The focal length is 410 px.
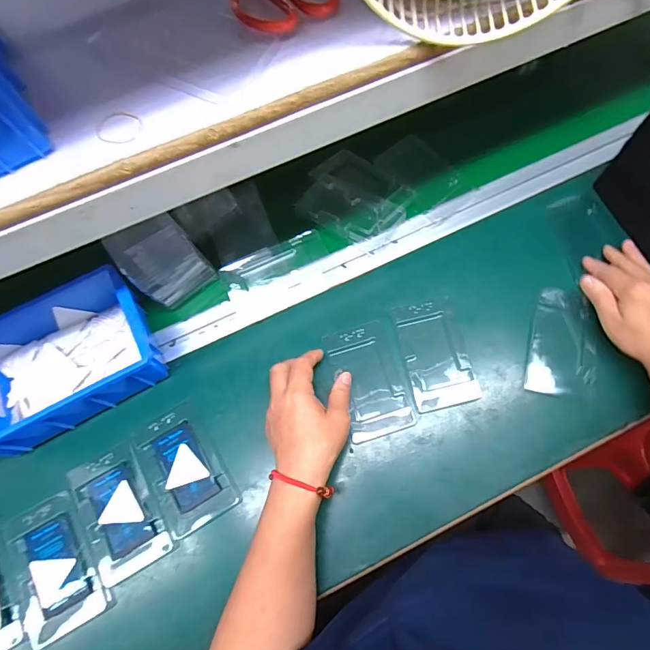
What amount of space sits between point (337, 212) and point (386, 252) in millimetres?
80

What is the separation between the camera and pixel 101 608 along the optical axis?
1.362 ft

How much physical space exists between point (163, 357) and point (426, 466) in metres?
0.327

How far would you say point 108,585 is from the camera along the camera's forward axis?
420 mm

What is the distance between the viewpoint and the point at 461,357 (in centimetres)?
45.8

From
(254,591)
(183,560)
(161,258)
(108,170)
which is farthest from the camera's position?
(161,258)

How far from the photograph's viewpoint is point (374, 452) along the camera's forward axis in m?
0.435

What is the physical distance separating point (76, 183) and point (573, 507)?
107.7 cm

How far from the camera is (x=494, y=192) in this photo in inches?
20.87

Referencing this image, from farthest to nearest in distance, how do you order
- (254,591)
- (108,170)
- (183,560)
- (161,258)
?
(161,258)
(183,560)
(254,591)
(108,170)

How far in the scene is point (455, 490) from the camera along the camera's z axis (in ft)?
1.364

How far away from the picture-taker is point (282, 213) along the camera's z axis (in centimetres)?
58.3

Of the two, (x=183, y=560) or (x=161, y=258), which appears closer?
(x=183, y=560)

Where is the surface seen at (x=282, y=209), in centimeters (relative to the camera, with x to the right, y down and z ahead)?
(-5.7, -16.0, 58.3)

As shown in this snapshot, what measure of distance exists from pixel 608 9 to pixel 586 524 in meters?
0.978

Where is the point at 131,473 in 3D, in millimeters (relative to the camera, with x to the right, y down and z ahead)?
(-205, 161, 451)

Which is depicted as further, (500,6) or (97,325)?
(97,325)

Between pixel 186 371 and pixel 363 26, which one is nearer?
pixel 363 26

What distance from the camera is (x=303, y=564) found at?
35.3 cm

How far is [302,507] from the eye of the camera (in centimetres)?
35.3

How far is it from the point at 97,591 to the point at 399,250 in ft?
1.634

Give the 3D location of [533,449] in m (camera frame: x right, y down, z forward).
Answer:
(0.229, 0.136, 0.419)

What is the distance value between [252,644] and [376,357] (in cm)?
29.0
